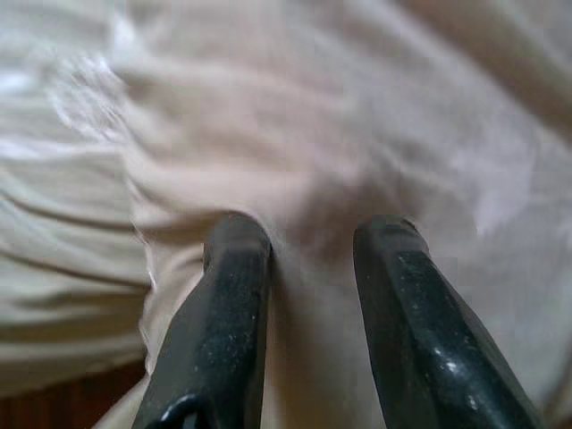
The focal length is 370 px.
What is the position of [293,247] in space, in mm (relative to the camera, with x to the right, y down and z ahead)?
(2, 9, 97)

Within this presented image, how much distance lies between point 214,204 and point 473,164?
11.6 centimetres

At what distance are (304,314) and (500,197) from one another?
0.380ft

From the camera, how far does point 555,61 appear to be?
181mm

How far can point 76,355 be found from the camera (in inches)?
9.41

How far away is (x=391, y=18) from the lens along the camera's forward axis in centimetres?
14.8

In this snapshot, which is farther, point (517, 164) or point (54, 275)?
point (54, 275)

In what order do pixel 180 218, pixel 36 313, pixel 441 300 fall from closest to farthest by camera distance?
pixel 441 300 < pixel 180 218 < pixel 36 313

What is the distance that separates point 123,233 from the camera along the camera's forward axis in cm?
22.9

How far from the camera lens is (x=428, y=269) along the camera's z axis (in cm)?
6.7

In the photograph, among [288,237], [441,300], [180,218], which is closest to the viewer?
[441,300]

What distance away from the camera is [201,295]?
0.212ft

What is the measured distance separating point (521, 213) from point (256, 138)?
0.417 ft

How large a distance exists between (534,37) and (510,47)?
1.5 centimetres

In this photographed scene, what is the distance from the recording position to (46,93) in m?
0.233

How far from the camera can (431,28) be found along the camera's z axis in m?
0.161

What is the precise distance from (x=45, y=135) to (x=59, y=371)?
0.157m

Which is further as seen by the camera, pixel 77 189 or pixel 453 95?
pixel 77 189

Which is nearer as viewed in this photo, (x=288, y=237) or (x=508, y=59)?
(x=288, y=237)

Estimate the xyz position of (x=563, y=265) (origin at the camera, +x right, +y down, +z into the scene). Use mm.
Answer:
(125, 23, 159)

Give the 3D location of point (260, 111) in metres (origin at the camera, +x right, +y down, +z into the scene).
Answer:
(-0.008, -0.034, 0.118)

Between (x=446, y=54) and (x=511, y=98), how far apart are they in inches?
1.63

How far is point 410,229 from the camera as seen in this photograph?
8.9 centimetres
